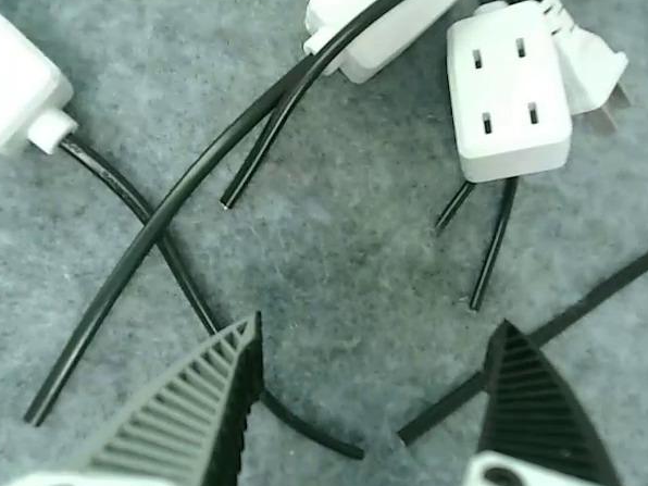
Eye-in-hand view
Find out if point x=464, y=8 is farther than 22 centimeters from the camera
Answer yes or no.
No.
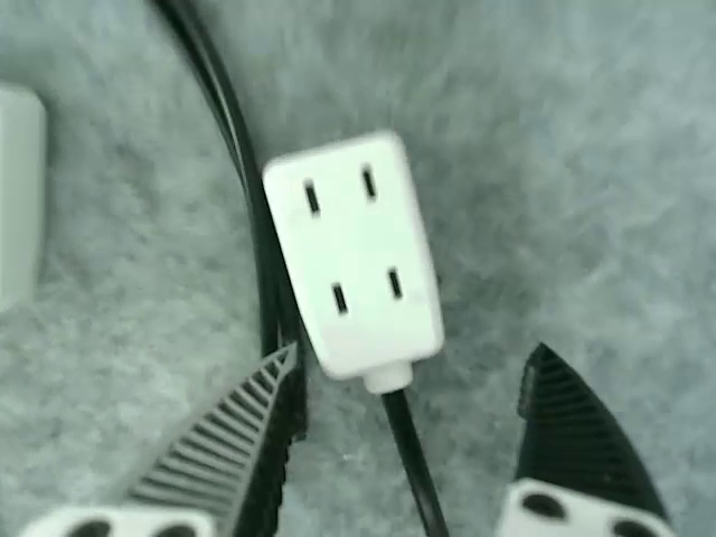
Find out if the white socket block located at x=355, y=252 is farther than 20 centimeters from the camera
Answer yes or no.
No.
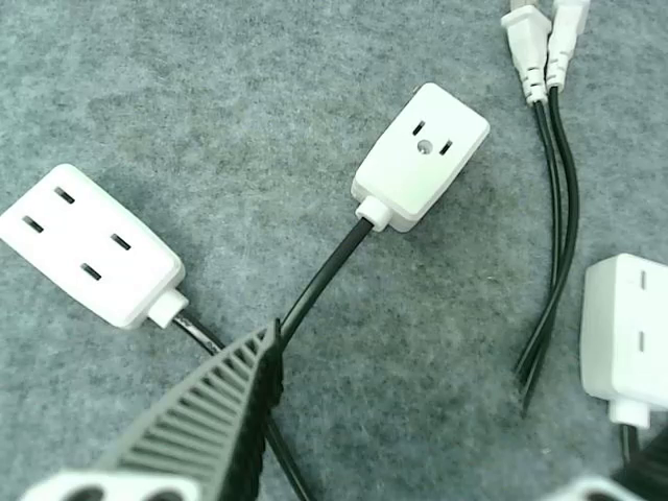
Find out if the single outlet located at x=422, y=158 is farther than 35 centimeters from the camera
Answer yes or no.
No.
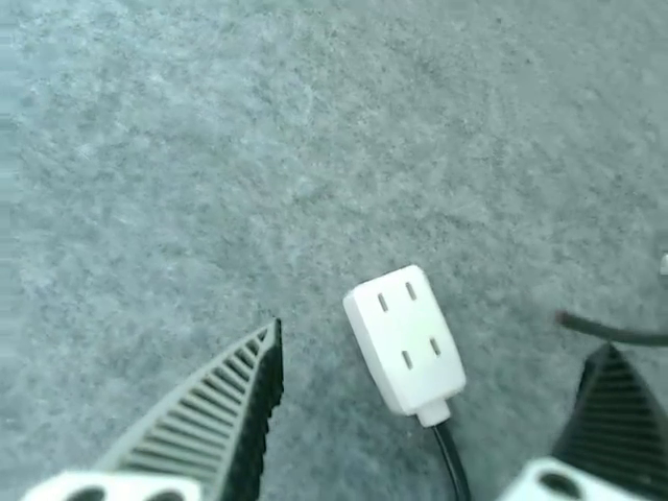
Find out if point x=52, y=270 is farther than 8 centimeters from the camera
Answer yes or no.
Yes.
